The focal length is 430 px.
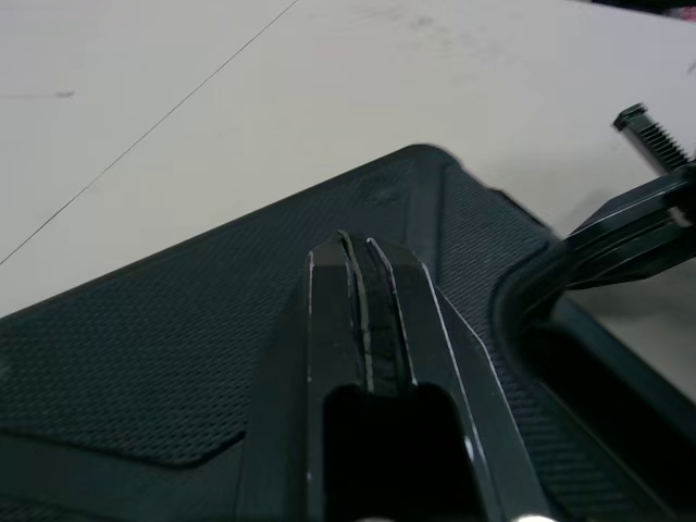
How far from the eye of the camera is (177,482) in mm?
74

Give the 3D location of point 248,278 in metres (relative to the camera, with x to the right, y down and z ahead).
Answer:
(-0.025, 0.005, 0.109)

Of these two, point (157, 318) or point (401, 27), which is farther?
point (401, 27)

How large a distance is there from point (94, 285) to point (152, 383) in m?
0.036

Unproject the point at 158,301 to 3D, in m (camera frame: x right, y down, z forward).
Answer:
(-0.046, 0.010, 0.104)

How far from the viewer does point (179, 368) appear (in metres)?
0.094

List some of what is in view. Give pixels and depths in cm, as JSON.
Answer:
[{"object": "textured lid", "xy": [162, 349], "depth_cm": 9.6}]

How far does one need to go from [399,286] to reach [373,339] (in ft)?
0.038

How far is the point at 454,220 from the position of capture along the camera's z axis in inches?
4.53

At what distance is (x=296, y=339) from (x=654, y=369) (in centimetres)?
8.7

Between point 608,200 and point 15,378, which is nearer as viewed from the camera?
point 15,378

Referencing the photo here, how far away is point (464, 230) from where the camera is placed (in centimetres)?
11.2

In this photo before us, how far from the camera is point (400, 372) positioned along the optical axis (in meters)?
0.058

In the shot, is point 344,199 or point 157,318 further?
point 344,199

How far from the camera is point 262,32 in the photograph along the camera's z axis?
303 millimetres

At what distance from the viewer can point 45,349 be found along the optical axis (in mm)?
96

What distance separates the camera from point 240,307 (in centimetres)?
10.1
